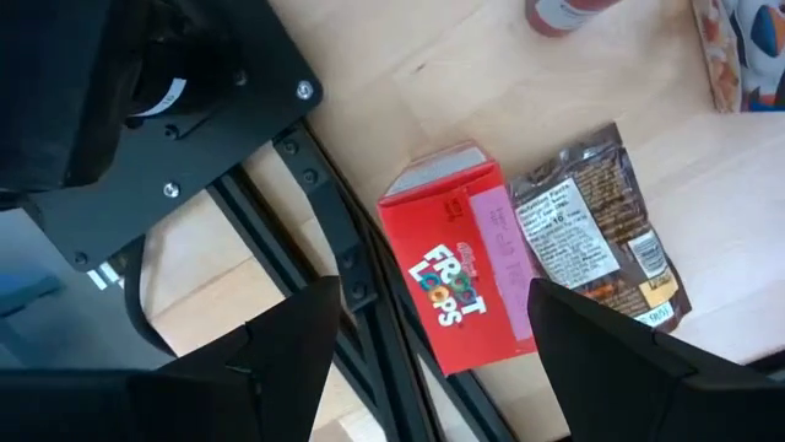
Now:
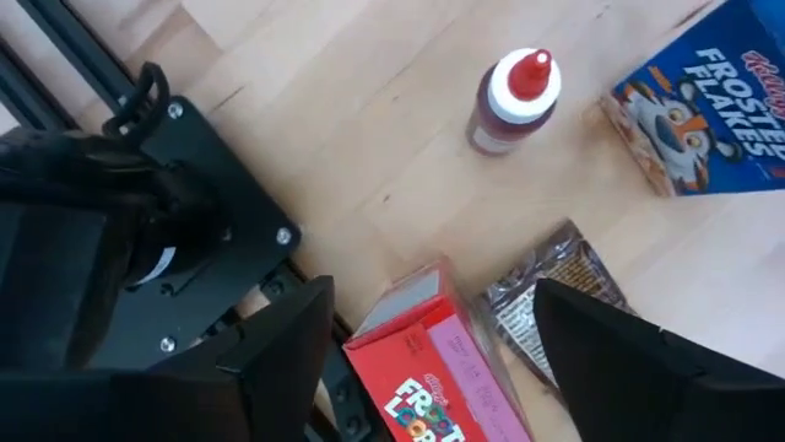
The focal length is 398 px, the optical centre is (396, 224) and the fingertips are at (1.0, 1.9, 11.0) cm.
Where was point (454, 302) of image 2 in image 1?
[502, 173]
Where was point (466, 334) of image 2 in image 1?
[510, 208]
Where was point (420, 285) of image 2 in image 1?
[455, 158]
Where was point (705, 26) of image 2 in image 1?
out of view
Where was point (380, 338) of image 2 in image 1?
[419, 198]
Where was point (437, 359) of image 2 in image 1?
[474, 229]
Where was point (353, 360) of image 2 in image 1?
[384, 218]
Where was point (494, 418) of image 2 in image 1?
[520, 295]
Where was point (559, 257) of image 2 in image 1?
[592, 160]
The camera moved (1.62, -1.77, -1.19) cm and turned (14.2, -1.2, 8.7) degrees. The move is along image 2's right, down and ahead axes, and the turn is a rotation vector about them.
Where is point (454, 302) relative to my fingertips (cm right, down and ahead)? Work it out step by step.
In image 1: (502, 173)
Lens distortion: small
Without the rotation = (502, 173) rotated by (-14.2, 1.2, -8.7) degrees = (509, 256)
Parallax in x = 509 - 454 = 55 px
Pixels from centre = 509 - 396 = 113 px
Depth = (focal length × move right - pixels from centre × move ahead) / parallax = (398 × 1.62 - 113 × (-1.19)) / 55 = (644.76 - (-134.47)) / 55 = 779.23 / 55 = 14.2 cm
Right of the camera = (x - centre x) × depth / focal length = (454 - 396) × 14.2 / 398 = 2.1 cm
Down from the camera = (y - centre y) × depth / focal length = (302 - 224) × 14.2 / 398 = 2.8 cm
Offset = (right, down, depth) - fingertips = (2.1, 2.8, 14.2) - (1.0, 1.9, 11.0) = (1.1, 0.9, 3.2) cm
Between the fingers? no
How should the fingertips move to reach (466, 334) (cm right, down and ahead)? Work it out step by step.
In image 1: (510, 208)
Lens distortion: small
Without the rotation = (510, 208) rotated by (-14.2, 1.2, -8.7) degrees = (525, 289)
Parallax in x = 525 - 466 = 59 px
Pixels from centre = 525 - 396 = 129 px
Depth = (focal length × move right - pixels from centre × move ahead) / parallax = (398 × 1.62 - 129 × (-1.19)) / 59 = (644.76 - (-153.51)) / 59 = 798.27 / 59 = 13.5 cm
Right of the camera = (x - centre x) × depth / focal length = (466 - 396) × 13.5 / 398 = 2.4 cm
Down from the camera = (y - centre y) × depth / focal length = (334 - 224) × 13.5 / 398 = 3.7 cm
Offset = (right, down, depth) - fingertips = (2.4, 3.7, 13.5) - (1.0, 1.9, 11.0) = (1.4, 1.8, 2.5) cm
Between the fingers? no
